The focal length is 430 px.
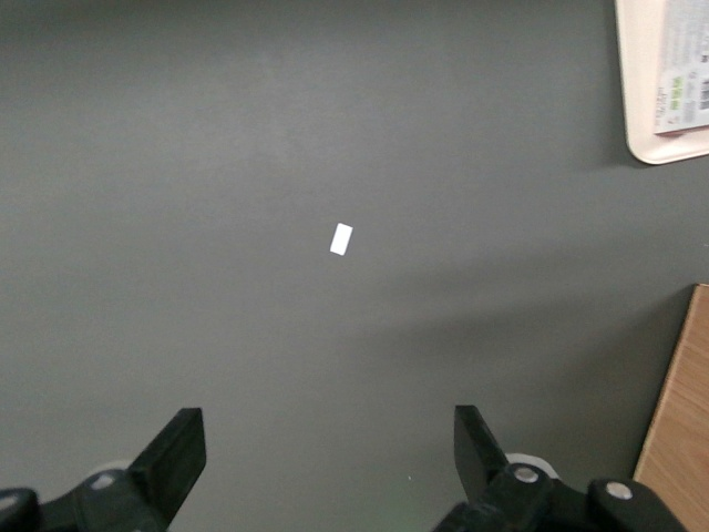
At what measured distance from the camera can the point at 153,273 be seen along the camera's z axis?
0.56 metres

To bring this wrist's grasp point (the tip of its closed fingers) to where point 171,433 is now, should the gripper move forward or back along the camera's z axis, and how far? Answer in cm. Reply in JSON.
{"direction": "back", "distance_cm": 3.6}

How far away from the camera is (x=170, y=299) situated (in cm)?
56.7

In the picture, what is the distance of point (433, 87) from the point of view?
0.50 meters

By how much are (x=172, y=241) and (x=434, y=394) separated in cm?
40.0

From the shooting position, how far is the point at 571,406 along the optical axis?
0.58 m

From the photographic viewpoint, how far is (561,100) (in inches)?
19.59

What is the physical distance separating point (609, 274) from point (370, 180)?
32.3 cm

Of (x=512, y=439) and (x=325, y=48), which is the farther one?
(x=512, y=439)

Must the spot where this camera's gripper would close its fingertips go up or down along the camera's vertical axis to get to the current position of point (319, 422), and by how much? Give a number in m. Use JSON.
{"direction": "down", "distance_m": 0.158}

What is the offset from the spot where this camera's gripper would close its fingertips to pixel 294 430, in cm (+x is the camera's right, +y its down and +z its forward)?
(-7.7, 17.0, 43.8)

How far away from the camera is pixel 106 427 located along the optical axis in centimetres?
61.3

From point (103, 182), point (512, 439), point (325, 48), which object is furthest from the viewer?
point (512, 439)

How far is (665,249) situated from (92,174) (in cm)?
72.0

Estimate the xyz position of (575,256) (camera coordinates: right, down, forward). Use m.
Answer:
(0.272, -0.019, 0.535)

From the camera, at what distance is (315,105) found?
510mm

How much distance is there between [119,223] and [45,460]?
1.248 ft

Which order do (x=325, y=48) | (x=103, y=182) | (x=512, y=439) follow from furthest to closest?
1. (x=512, y=439)
2. (x=103, y=182)
3. (x=325, y=48)

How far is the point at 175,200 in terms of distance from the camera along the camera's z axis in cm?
53.9

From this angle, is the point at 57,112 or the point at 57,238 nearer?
the point at 57,112

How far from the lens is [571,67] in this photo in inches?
19.29

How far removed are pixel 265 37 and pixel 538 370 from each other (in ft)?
1.76

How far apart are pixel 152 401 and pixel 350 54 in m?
0.53

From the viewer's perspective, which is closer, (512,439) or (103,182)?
(103,182)

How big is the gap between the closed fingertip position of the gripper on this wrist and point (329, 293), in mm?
395

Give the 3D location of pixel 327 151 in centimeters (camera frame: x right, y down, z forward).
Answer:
(-3.7, -14.6, 52.0)

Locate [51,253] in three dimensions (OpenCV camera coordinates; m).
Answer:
(-0.402, -0.024, 0.561)
